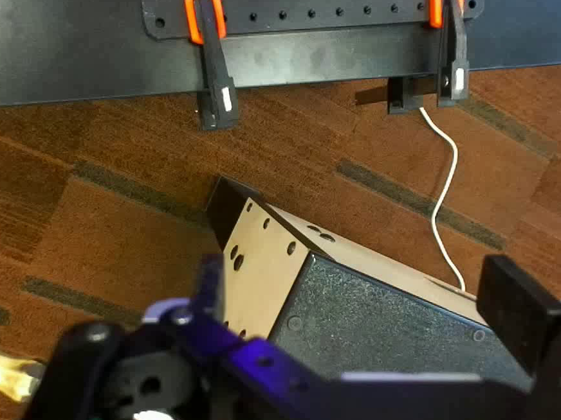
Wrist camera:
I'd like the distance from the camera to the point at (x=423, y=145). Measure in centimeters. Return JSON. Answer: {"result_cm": 136.4}
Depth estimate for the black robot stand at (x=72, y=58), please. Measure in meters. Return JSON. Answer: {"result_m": 0.376}
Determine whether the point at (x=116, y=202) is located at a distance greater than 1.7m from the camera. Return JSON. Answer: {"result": false}
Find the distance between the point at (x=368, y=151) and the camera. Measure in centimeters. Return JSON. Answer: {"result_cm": 132.6}
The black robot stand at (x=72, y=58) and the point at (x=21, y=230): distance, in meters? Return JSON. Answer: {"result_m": 0.901}
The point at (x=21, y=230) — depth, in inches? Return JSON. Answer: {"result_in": 44.4}
